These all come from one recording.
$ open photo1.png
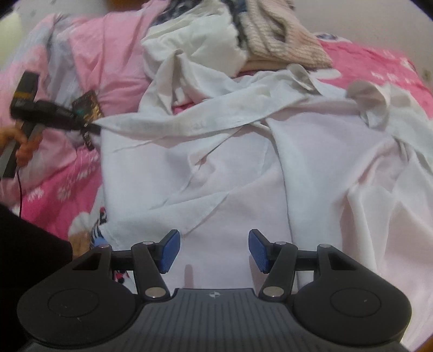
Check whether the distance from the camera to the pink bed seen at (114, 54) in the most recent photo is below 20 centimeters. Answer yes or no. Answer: no
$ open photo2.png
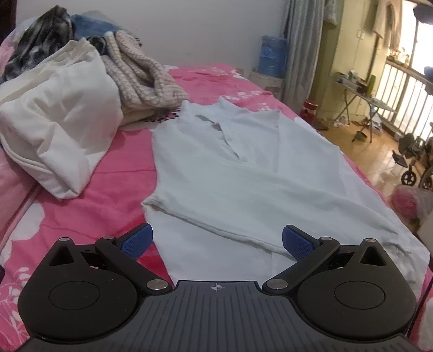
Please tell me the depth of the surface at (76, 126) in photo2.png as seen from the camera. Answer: 28.1 centimeters
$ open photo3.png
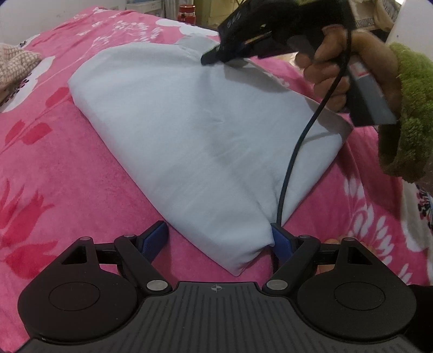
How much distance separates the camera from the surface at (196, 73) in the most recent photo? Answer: 18.9 centimeters
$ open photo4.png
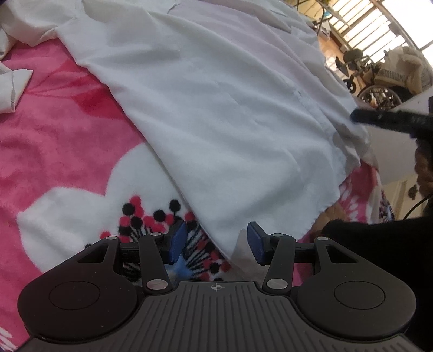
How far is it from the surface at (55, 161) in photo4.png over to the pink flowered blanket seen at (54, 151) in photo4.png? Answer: 0.8 centimeters
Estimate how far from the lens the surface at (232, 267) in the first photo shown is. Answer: 16.1 centimeters
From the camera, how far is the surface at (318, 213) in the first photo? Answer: 16.4 centimeters
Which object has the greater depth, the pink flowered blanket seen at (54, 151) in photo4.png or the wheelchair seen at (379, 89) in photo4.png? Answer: the wheelchair
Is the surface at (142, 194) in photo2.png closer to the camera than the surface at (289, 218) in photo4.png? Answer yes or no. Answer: no
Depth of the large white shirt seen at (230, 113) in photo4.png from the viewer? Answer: 18.6 centimeters
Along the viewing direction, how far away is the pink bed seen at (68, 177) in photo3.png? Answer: 14.4 centimeters
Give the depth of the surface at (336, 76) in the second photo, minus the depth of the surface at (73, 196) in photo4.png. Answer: 138.9 centimeters
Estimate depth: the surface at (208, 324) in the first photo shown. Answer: 4.4 centimeters
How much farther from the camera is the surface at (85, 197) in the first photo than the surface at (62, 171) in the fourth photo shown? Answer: 19.5 centimeters
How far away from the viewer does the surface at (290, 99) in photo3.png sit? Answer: 18.7 centimeters
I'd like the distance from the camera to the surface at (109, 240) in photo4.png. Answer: 8.4 centimeters
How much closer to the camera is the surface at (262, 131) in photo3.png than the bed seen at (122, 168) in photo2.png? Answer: 15.3 centimeters
